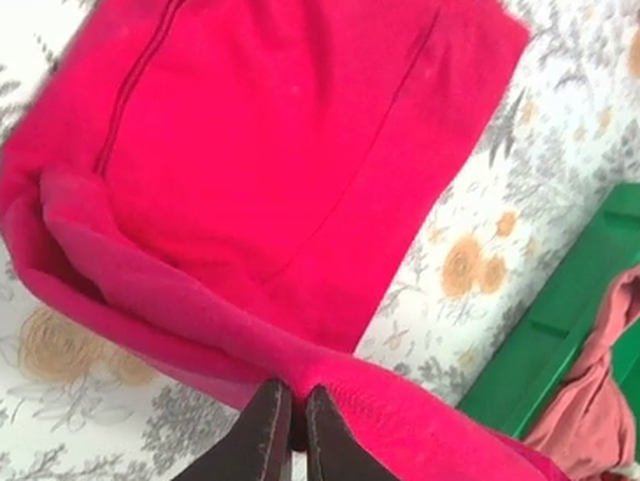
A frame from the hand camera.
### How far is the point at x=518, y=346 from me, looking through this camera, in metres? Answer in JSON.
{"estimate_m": 0.537}

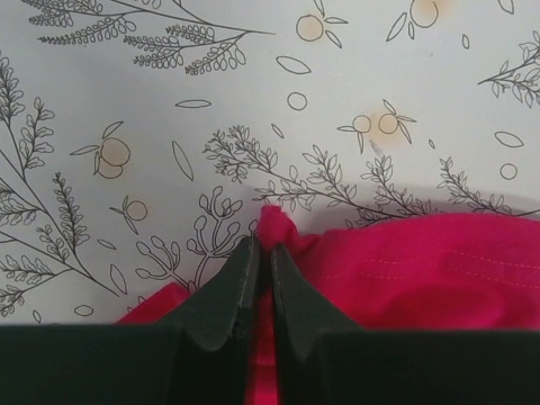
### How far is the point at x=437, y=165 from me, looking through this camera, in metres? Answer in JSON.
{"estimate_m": 0.150}

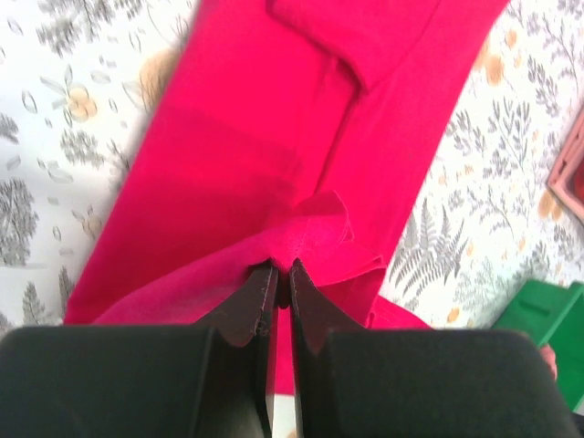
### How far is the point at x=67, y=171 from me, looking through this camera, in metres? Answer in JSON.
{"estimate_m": 0.193}

